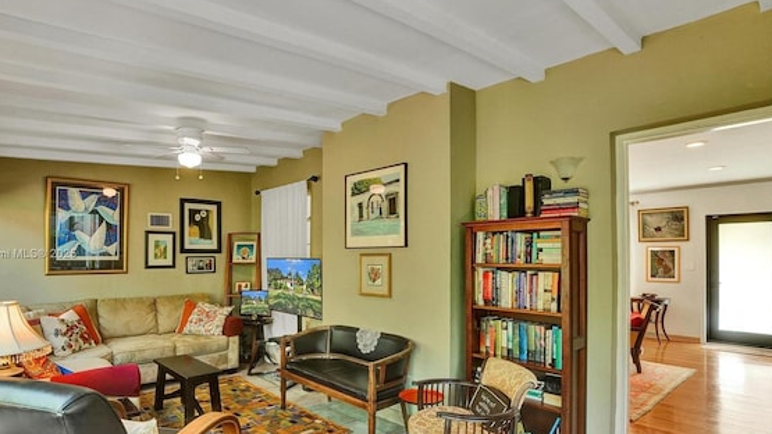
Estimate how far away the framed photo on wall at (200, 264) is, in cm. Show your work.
Edge pixels: (185, 264), (216, 264)
Actual size ≈ 43.9 cm
Apparent size = 216 - 185 = 31 px
Focal length ≈ 440 px
Depth = focal length * actual size / apparent size = 440 * 43.9 / 31 = 623.1 cm
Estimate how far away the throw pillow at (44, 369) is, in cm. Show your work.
Edge pixels: (23, 372), (61, 372)
Actual size ≈ 24.5 cm
Apparent size = 61 - 23 = 38 px
Depth = focal length * actual size / apparent size = 440 * 24.5 / 38 = 283.7 cm
